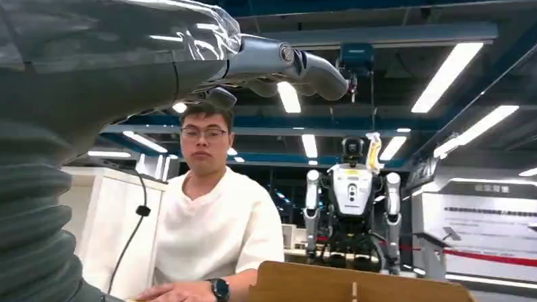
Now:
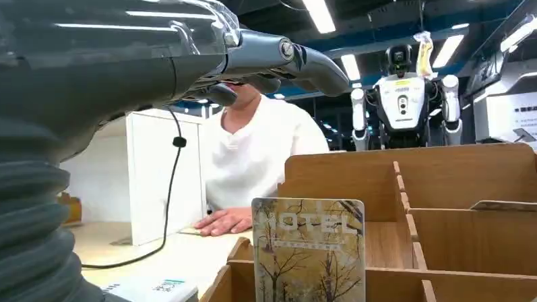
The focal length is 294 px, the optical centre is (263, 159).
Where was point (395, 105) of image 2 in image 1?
[345, 191]
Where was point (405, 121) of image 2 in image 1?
[353, 208]
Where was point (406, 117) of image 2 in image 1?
[354, 204]
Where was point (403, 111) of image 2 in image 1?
[352, 198]
